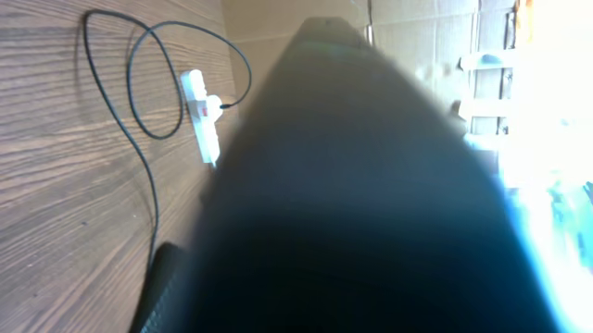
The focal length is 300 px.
Q: How far does the spot at pixel column 119, row 215 lie from the point of view of this shot in centimetres?
A: About 41.3 cm.
Q: Depth order question: does the spot at pixel column 189, row 13 come after the spot at pixel column 534, row 215 going away from the camera? (Y/N)
A: N
Q: What distance separates the spot at pixel column 145, row 56 from the camera in centimetres?
A: About 49.9 cm from the camera.
Q: Determine whether the spot at pixel column 110, row 201 or the spot at pixel column 523, row 190 is closer to the camera.
A: The spot at pixel column 110, row 201.
Q: At what distance from the camera does the spot at pixel column 554, row 211 appear in centimetres?
A: About 102.5 cm.
Q: How far is the spot at pixel column 119, row 215 located from the spot at pixel column 523, row 190 in centimetres?
A: Best guess: 117.7 cm.
